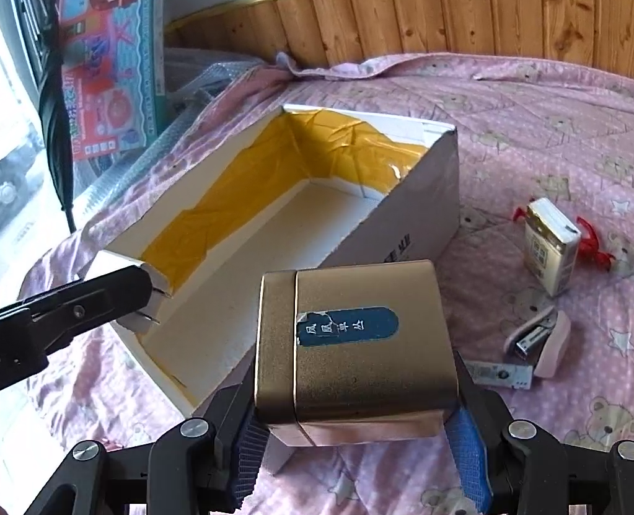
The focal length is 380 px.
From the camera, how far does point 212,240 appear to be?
42.7 centimetres

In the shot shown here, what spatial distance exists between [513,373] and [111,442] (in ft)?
1.227

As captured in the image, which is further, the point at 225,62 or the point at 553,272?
the point at 225,62

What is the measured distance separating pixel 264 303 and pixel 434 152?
0.234 metres

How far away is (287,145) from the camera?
460 millimetres

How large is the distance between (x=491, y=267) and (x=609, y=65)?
482 mm

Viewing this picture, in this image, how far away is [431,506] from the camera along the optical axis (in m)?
0.211

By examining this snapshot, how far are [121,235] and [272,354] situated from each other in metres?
0.310

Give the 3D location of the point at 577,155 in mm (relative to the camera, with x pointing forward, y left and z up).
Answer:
(413, -346, 138)

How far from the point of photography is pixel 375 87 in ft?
2.166

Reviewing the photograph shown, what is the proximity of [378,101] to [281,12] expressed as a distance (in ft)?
1.157

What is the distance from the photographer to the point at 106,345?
0.409 m

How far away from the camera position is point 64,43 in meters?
0.686

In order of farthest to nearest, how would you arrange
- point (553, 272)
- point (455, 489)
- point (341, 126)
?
1. point (341, 126)
2. point (553, 272)
3. point (455, 489)

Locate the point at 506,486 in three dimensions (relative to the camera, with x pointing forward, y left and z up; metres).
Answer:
(0.061, -0.037, -0.047)

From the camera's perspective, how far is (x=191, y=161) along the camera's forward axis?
0.670 metres

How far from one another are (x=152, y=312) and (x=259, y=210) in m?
0.322

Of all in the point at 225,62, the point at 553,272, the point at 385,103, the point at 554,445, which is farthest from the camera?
the point at 225,62

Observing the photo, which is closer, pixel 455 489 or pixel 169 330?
pixel 455 489

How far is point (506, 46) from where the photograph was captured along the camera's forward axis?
541 mm

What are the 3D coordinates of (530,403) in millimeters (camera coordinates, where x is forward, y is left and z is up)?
(240, -159, -111)

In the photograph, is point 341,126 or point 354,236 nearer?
point 354,236

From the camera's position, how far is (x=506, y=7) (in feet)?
1.601
